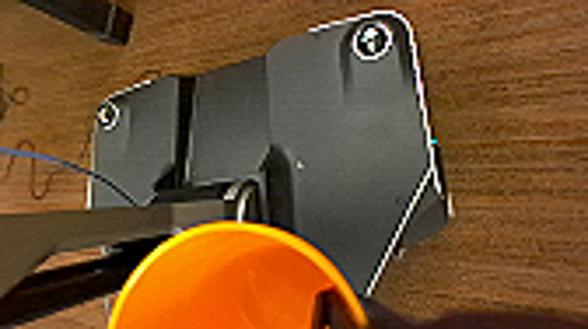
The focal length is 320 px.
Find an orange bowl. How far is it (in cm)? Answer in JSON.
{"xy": [229, 281], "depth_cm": 17.4}
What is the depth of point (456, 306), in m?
0.54
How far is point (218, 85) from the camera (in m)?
0.62
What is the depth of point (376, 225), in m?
0.41
